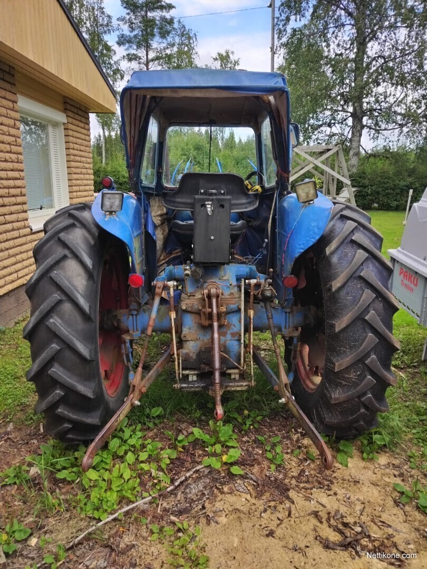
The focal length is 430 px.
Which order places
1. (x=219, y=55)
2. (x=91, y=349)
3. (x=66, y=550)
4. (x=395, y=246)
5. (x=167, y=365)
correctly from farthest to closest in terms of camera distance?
(x=219, y=55)
(x=395, y=246)
(x=167, y=365)
(x=91, y=349)
(x=66, y=550)

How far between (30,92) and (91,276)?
182 inches

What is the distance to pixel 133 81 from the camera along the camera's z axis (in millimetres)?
2498

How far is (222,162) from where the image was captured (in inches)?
151

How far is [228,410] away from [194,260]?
106 cm

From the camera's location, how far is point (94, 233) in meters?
2.43

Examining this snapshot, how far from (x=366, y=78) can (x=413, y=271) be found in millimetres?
21517

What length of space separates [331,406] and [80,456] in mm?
1403

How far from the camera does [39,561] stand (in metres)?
1.78

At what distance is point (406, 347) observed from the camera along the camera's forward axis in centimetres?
414

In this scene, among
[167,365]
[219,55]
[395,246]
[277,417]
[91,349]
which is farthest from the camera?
[219,55]

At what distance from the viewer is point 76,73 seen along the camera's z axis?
628 cm

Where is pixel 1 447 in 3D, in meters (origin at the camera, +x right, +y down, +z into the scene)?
(-1.30, 1.00, 2.64)

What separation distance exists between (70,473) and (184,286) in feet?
3.97

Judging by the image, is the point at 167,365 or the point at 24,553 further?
the point at 167,365

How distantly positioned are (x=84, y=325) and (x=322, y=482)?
58.3 inches

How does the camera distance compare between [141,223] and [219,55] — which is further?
[219,55]

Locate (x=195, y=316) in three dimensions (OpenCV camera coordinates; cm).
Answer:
(-11, 20, 261)

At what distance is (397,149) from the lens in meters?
24.8

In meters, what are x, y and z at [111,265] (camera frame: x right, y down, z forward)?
(-0.74, -0.14, 3.11)

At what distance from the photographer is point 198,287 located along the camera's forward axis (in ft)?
8.71

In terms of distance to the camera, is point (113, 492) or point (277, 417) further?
point (277, 417)

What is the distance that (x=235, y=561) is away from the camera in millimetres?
1759
